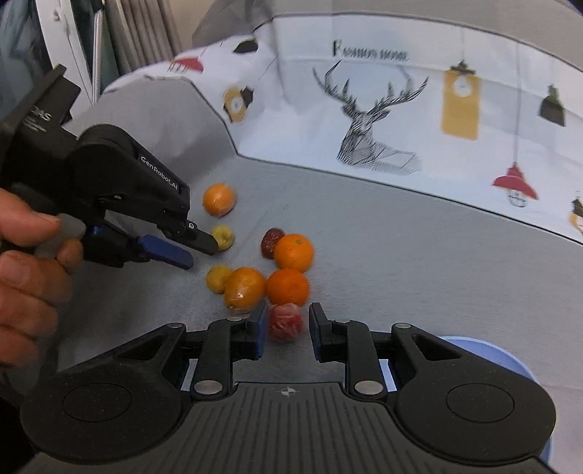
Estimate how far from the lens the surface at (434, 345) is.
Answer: Roughly 7.5cm
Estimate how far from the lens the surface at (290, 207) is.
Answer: Roughly 32.3cm
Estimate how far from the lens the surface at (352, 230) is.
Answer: Roughly 28.8cm
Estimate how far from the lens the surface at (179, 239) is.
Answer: Roughly 19.7cm
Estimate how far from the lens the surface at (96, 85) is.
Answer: Roughly 45.9cm
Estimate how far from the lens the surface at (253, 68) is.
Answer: Roughly 39.6cm
